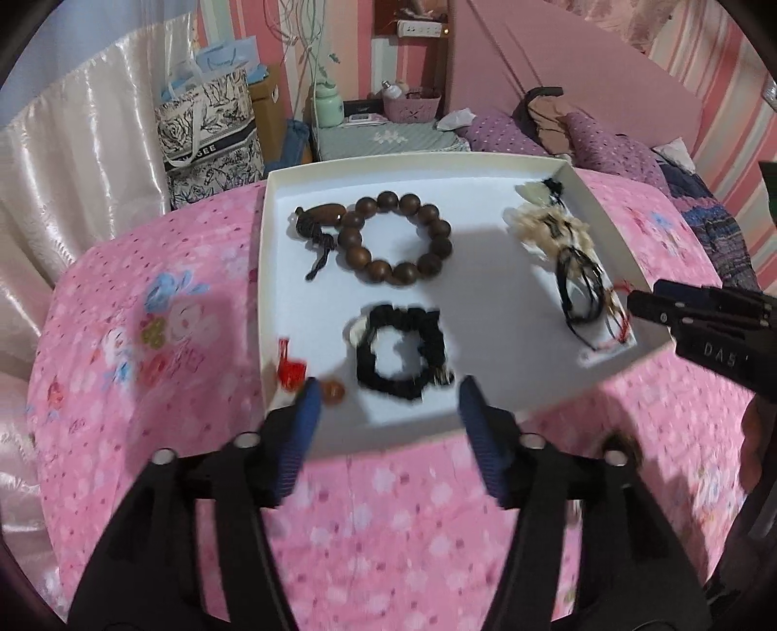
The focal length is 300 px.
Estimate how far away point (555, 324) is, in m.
0.220
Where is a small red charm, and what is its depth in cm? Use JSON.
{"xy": [290, 369], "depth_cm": 18.5}
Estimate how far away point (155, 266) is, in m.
0.219
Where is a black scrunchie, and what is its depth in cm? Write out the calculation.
Location: (408, 321)
Opposite edges: (405, 309), (405, 398)
Size in pixels = 398 - 309 = 89 px
Physical size ≈ 5.9 cm
Depth = focal length · physical size / size in pixels = 300 · 5.9 / 89 = 19.9 cm
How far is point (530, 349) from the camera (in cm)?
20.9
